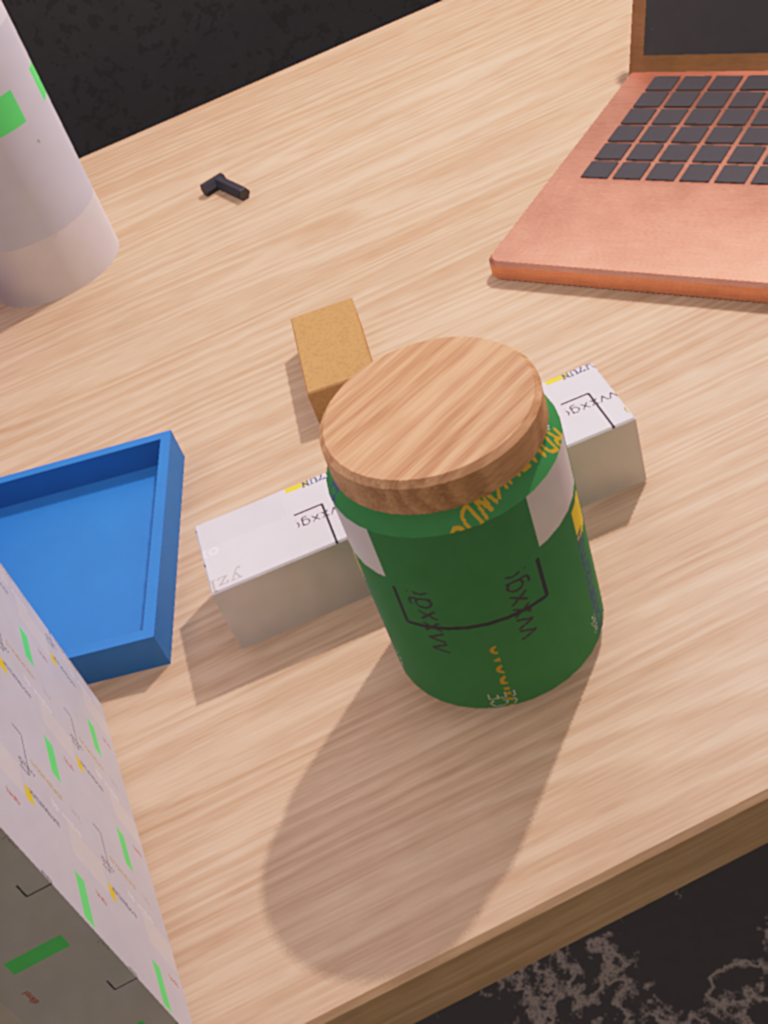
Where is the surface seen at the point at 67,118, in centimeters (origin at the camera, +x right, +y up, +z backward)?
(-26.6, 33.1, -101.6)

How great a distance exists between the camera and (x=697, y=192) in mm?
627

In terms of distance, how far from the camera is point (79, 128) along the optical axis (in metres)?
1.024

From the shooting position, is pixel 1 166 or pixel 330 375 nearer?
pixel 330 375

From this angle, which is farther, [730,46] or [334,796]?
[730,46]

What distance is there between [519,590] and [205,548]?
6.06 inches

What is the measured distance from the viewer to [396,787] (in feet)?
1.411

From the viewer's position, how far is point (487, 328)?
2.011 feet

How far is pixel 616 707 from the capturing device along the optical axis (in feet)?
1.406

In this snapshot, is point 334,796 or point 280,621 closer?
point 334,796

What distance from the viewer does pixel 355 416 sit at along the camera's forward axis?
0.397m

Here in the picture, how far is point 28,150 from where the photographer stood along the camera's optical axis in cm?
70.7

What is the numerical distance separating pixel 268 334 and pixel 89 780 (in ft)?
1.047

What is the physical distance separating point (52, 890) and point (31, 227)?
51.1 cm

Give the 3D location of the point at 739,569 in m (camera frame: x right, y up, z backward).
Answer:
(0.135, -0.022, -0.458)

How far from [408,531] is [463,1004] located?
834 mm

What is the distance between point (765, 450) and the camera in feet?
1.635

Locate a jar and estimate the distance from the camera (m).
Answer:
[465,519], 0.375 m
